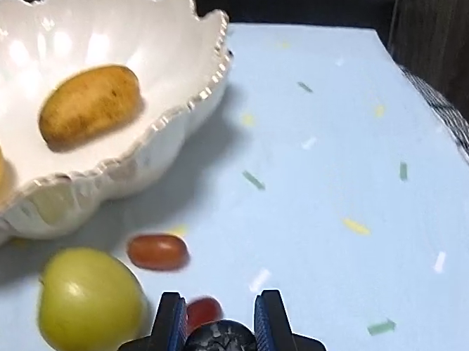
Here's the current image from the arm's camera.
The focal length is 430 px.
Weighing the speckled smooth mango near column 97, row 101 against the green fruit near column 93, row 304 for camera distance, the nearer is the green fruit.
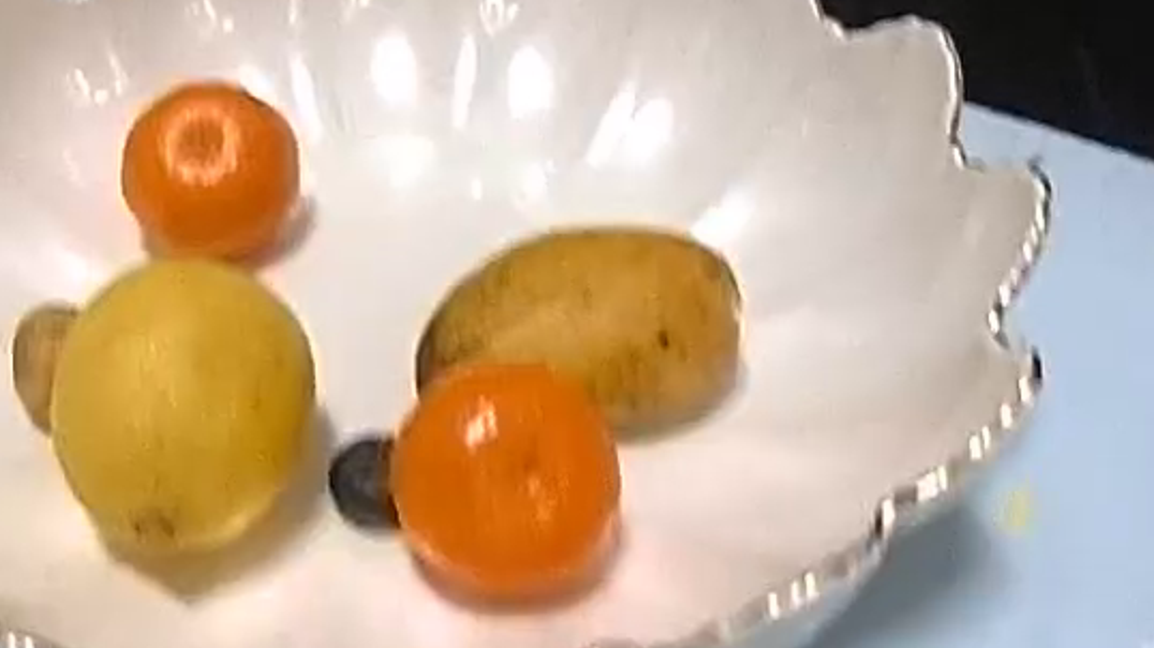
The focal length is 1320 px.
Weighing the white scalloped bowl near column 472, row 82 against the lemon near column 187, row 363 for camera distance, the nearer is the lemon.
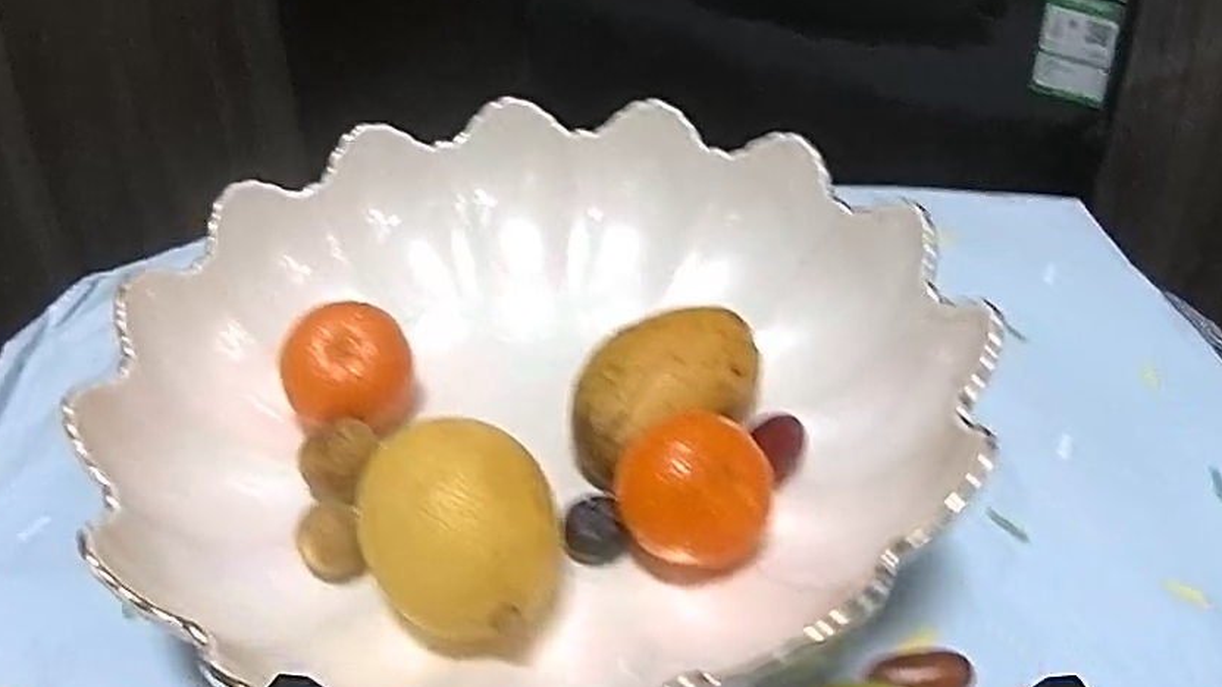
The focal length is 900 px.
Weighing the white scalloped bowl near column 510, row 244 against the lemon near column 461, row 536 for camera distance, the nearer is the lemon.
